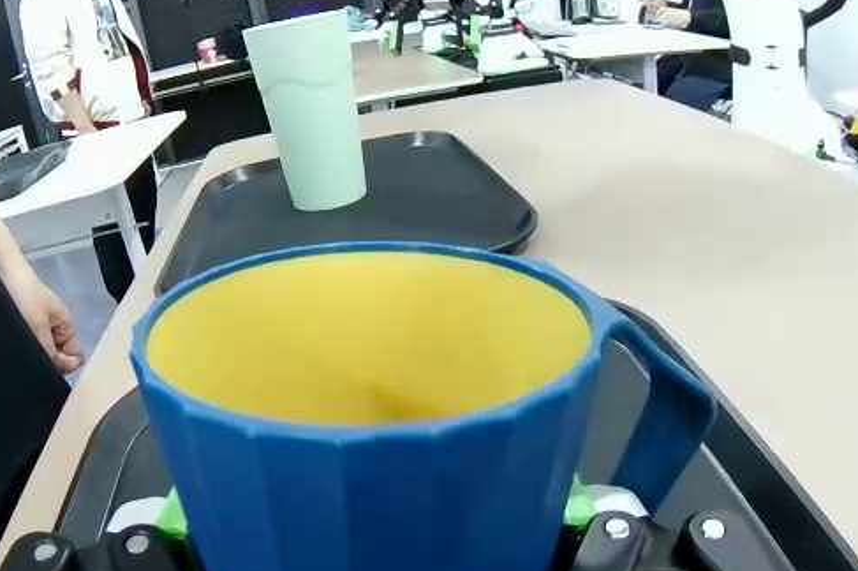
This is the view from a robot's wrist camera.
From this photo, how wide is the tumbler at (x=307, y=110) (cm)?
7.4 centimetres
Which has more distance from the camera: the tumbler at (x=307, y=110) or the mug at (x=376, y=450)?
the tumbler
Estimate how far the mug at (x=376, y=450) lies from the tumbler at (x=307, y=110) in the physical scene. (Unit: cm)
45.1 centimetres
